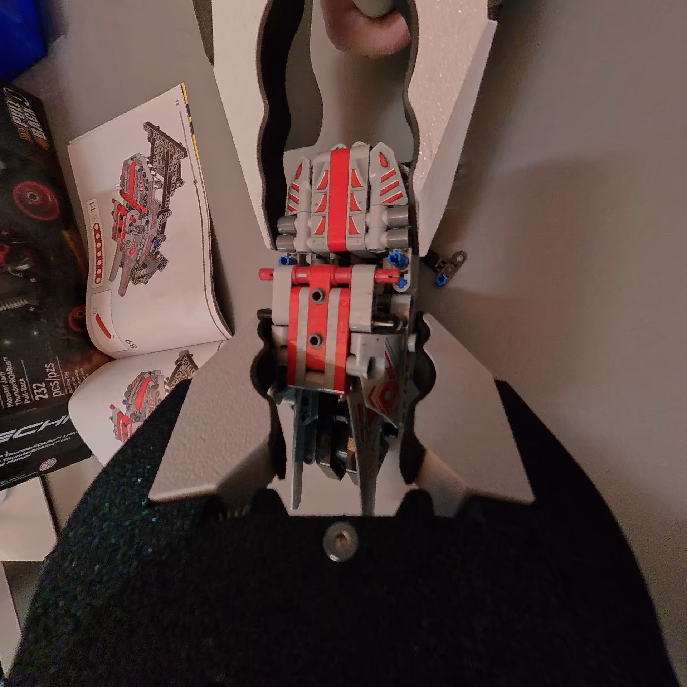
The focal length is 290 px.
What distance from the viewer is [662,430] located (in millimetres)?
156

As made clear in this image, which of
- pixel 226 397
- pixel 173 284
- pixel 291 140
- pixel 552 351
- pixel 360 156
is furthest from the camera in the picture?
pixel 173 284

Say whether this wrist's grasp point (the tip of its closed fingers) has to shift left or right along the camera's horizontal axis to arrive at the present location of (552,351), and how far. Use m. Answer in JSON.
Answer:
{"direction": "right", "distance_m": 0.122}

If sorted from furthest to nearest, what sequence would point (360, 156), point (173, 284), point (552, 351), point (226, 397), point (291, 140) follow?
point (173, 284)
point (552, 351)
point (291, 140)
point (360, 156)
point (226, 397)

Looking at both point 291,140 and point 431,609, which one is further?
point 291,140

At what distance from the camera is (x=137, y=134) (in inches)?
9.06

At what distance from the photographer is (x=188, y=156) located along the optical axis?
0.220 metres

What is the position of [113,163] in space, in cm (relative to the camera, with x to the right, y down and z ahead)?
(-19.1, -14.9, 23.9)

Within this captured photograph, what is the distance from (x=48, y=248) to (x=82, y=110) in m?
0.122

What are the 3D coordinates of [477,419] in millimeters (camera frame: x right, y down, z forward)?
(36, 21, 78)

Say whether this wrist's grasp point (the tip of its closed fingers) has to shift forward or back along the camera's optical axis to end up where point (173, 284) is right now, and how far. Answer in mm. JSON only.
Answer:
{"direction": "forward", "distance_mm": 68}

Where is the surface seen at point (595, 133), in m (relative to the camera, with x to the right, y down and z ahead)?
(0.132, -0.110, 0.152)

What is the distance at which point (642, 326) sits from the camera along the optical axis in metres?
0.155

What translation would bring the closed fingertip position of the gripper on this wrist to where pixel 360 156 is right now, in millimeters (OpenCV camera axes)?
(6, -58, -41)

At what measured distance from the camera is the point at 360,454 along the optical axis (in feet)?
0.380

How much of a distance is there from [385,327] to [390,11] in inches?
5.45

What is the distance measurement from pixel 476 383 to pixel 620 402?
5.29 inches

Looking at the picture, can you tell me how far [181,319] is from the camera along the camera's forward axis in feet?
0.725

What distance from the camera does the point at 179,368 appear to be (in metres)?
0.216

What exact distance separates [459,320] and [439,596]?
0.515 ft

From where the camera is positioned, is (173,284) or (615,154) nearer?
(615,154)

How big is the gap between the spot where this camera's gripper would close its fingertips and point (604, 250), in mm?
146

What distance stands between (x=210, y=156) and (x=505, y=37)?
0.198 meters

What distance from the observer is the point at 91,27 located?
0.759 feet

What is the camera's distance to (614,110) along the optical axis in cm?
14.8

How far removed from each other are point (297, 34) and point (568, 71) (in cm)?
14.3

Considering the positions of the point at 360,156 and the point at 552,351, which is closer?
the point at 360,156
